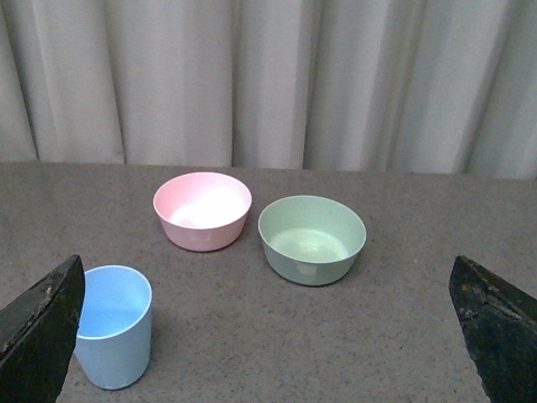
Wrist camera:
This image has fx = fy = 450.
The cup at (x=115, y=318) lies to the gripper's left.
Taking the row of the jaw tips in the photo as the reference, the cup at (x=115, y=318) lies below it.
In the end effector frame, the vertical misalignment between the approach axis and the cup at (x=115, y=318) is 26.1 cm down.
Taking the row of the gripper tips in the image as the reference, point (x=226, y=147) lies above it.
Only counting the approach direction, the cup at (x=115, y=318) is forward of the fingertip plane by 21.3 cm.
